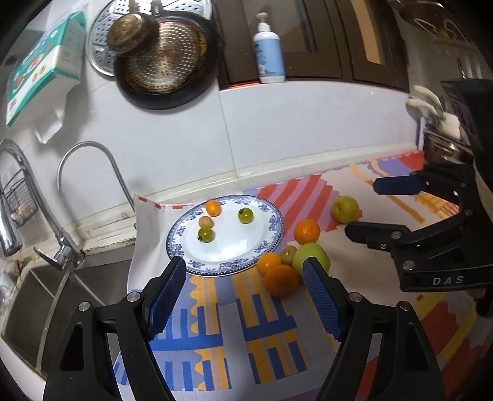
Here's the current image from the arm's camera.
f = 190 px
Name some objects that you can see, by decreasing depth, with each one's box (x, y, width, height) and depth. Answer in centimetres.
1. orange fruit: [205, 200, 16, 17]; 38.5 cm
2. small brown fruit: [198, 216, 16, 12]; 35.2 cm
3. green tomato: [238, 208, 16, 16]; 34.5 cm
4. white pump bottle: [253, 12, 32, 71]; 34.1 cm
5. green tomato: [198, 228, 17, 15]; 32.1 cm
6. blue and white plate: [166, 195, 118, 82]; 31.1 cm
7. black frying pan: [114, 10, 110, 100]; 27.9 cm
8. orange fruit: [295, 219, 25, 26]; 27.0 cm
9. small brown fruit: [280, 245, 17, 21]; 25.0 cm
10. orange fruit: [256, 253, 26, 24]; 24.1 cm
11. green apple: [292, 243, 39, 35]; 22.1 cm
12. orange fruit: [263, 264, 36, 33]; 20.5 cm

